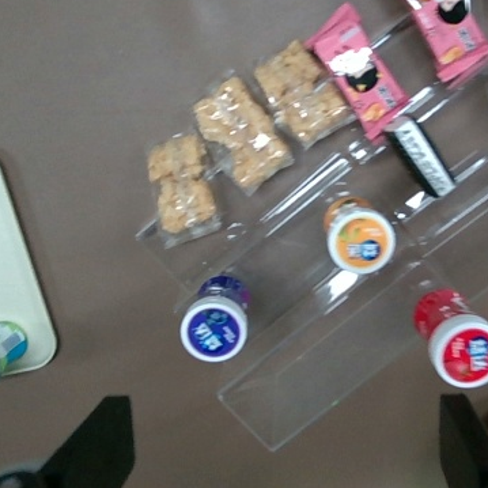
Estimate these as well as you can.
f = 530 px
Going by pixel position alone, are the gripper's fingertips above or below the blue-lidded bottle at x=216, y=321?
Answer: below
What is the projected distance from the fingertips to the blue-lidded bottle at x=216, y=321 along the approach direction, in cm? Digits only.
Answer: 28.2
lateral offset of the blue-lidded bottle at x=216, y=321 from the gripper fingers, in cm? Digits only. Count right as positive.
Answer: -8.3
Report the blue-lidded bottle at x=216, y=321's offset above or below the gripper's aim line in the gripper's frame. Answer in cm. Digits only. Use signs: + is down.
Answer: 7.0
